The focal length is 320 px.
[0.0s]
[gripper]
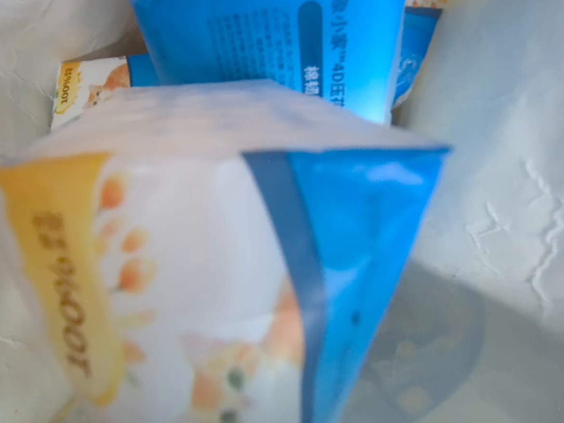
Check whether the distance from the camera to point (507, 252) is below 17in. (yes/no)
yes
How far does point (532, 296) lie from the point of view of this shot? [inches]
That's 7.1in.
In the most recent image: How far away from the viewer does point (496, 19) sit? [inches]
It's about 6.7in away.
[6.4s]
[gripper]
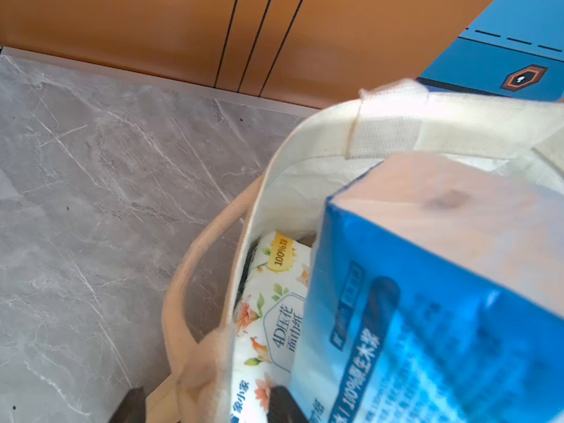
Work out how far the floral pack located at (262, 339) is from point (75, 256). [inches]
Close to 10.5in.
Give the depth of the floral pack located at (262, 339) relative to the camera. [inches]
The camera is 7.2in from the floral pack located at (262, 339).
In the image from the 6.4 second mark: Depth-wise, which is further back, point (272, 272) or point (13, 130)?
Point (13, 130) is the farther one.
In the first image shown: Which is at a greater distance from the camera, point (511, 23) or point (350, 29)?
Farther: point (511, 23)
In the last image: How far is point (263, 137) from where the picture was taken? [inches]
Estimated at 18.8in.
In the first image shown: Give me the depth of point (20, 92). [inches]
It's 5.7in away.
